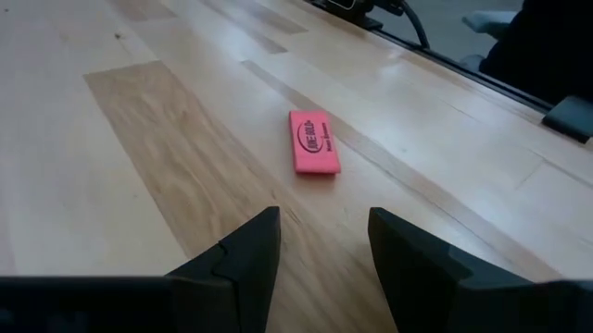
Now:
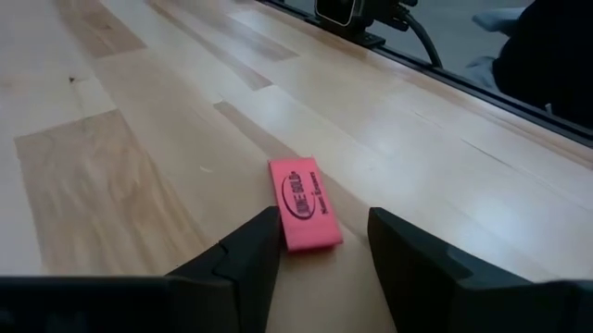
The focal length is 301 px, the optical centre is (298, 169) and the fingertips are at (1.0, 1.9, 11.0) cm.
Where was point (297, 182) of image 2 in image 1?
[311, 127]
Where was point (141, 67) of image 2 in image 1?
[175, 32]
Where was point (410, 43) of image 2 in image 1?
[404, 29]
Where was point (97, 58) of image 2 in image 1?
[136, 22]
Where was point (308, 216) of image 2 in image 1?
[316, 151]
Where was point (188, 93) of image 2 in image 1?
[218, 53]
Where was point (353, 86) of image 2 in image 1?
[355, 58]
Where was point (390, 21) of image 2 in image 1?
[388, 7]
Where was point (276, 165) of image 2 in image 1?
[295, 114]
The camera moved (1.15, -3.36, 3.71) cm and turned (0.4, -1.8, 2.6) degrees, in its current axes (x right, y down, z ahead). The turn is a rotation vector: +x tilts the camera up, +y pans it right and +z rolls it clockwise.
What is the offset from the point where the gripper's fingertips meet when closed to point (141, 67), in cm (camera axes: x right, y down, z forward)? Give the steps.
In image 1: (175, 32)
Lens distortion: small
With the camera's turn undone = (175, 32) rotated by (-0.4, 1.8, -2.6) degrees = (180, 42)
Shift in x = 180 - 141 = 39 px
Pixels from centre = 180 - 298 = -118 px
Depth = (focal length * move right - pixels from centre * move ahead) / shift = (301 * 1.15 - (-118) * 3.71) / 39 = (346.15 - (-437.78)) / 39 = 783.93 / 39 = 20.1 cm
Right of the camera = (x - centre x) * depth / focal length = (141 - 298) * 20.1 / 301 = -10.5 cm
Down from the camera = (y - centre y) * depth / focal length = (67 - 169) * 20.1 / 301 = -6.8 cm
From the fingertips = (right, down, depth) - fingertips = (-10.5, -6.8, 20.1) - (1.0, 1.9, 11.0) = (-11.5, -8.7, 9.1) cm
Would closing now pinch that exact spot? no
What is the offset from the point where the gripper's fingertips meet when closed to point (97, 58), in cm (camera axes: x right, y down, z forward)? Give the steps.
In image 1: (136, 22)
Lens distortion: small
With the camera's turn undone = (136, 22) rotated by (-0.4, 1.8, -2.6) degrees = (142, 34)
Shift in x = 142 - 97 = 45 px
Pixels from centre = 142 - 298 = -156 px
Depth = (focal length * move right - pixels from centre * move ahead) / shift = (301 * 1.15 - (-156) * 3.71) / 45 = (346.15 - (-578.76)) / 45 = 924.91 / 45 = 20.6 cm
Right of the camera ~ -13.9 cm
Down from the camera ~ -7.7 cm
From the fingertips = (right, down, depth) - fingertips = (-13.9, -7.7, 20.6) - (1.0, 1.9, 11.0) = (-14.9, -9.6, 9.6) cm
Would closing now pinch that exact spot? no
